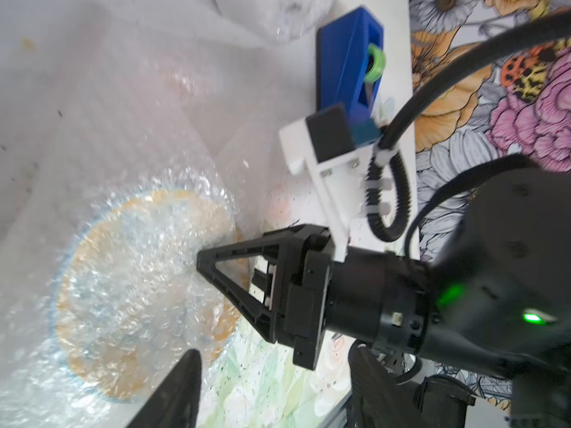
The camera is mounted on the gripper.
<question>How far apart are the jaw tips and the yellow-and-blue bowl @ [147, 295]?</question>
<answer>Roughly 13.0 centimeters.</answer>
